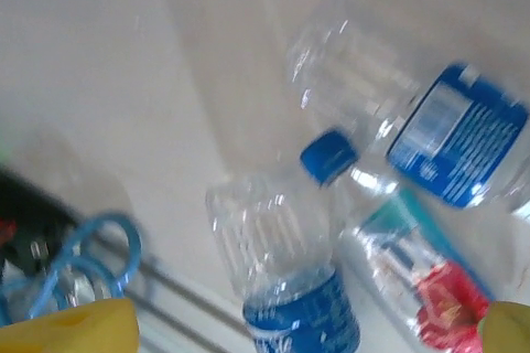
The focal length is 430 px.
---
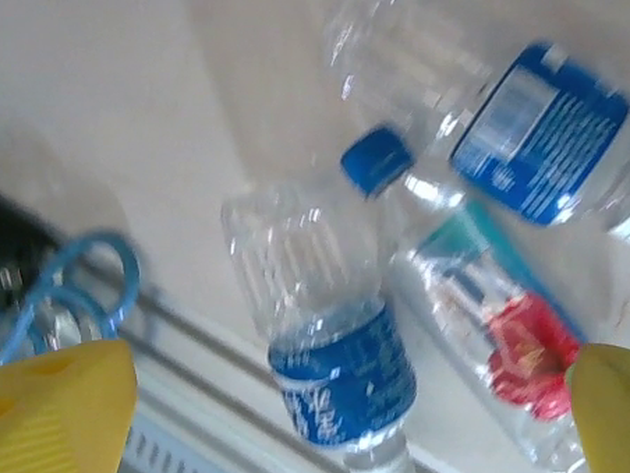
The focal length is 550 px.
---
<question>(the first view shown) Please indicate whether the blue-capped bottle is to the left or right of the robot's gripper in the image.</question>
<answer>right</answer>
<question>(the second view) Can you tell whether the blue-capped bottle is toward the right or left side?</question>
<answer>right</answer>
